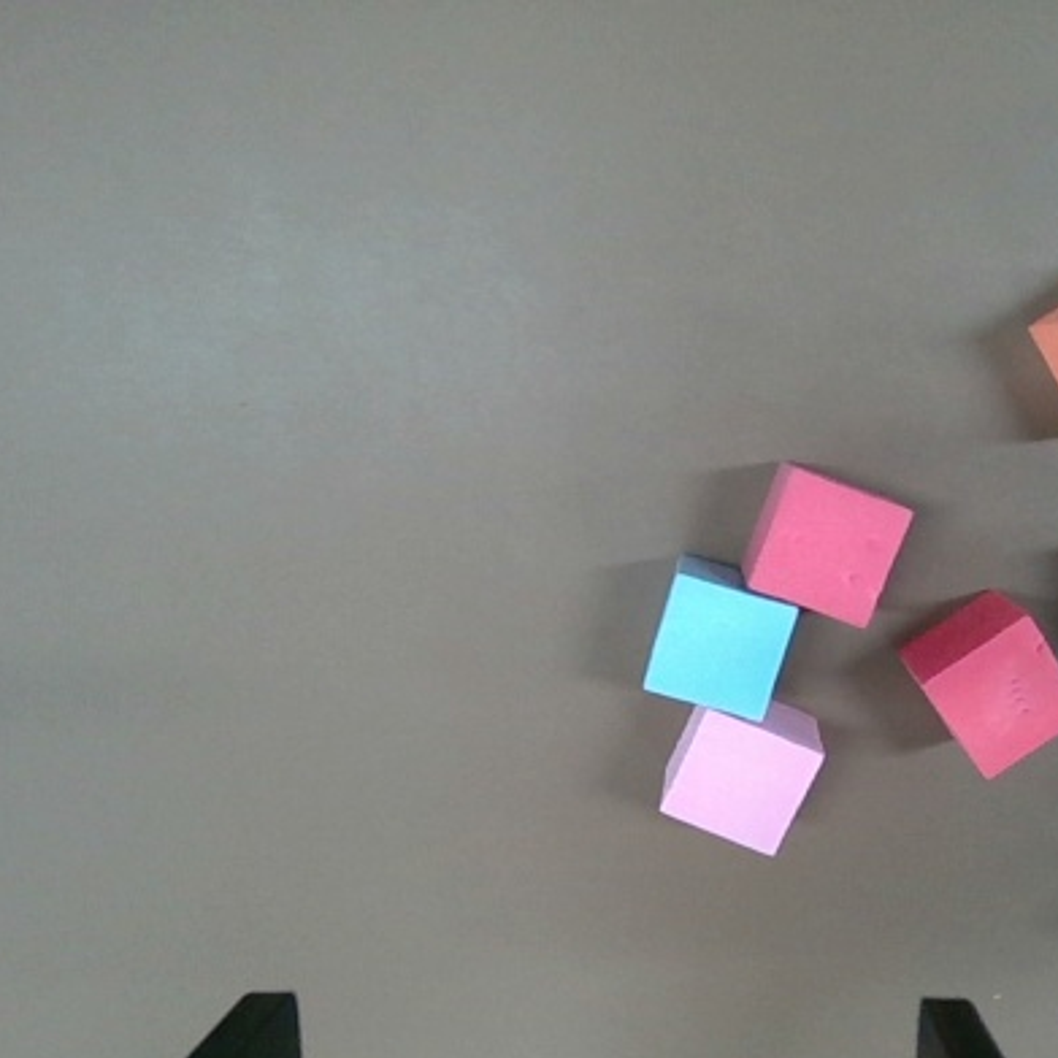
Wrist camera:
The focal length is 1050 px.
**Question:** Placing cropped thumbnails of the pale pink block at (740, 772) and the red block at (986, 669) side by side in their original left-to-right order, which would be at the left end, the red block at (986, 669) or the pale pink block at (740, 772)?
**Answer:** the pale pink block

**Question:** Suppose the image is cut in two down the middle and only the right piece is saved. Is the red block at (986, 669) in the saved piece?
**Answer:** yes

